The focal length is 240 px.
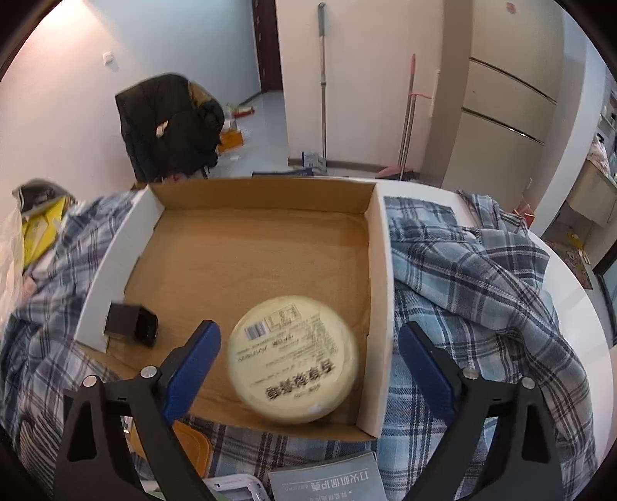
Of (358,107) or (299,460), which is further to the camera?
(358,107)

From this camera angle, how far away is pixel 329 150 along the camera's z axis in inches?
58.71

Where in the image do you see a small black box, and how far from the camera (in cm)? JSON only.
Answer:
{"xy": [130, 322], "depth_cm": 13.8}

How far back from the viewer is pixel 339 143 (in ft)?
4.689

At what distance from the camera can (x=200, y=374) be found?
0.273 ft

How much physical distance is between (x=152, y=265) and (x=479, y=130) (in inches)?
47.22

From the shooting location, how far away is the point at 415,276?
0.184 m

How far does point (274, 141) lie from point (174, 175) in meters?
1.052

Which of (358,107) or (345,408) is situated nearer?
(345,408)

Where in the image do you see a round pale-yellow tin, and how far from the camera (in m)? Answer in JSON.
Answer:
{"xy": [292, 358], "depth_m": 0.110}

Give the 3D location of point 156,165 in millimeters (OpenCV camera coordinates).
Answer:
(-917, -557, 1146)

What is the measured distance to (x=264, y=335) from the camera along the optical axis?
11.7 centimetres

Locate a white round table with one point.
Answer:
(579, 308)

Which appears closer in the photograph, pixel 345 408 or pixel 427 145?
pixel 345 408

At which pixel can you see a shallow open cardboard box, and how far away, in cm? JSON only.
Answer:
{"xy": [380, 293], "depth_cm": 14.6}

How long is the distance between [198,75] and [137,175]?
1.640 meters

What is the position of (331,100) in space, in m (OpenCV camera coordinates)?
(0.143, -0.948, 1.196)

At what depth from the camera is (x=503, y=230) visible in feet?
0.642

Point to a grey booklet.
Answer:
(328,478)

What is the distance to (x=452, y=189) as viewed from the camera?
1.014 m

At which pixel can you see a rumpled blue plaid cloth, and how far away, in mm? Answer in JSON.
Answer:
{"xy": [482, 278], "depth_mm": 150}

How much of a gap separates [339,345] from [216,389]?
0.096m

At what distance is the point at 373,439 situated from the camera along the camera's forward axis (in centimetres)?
8.9
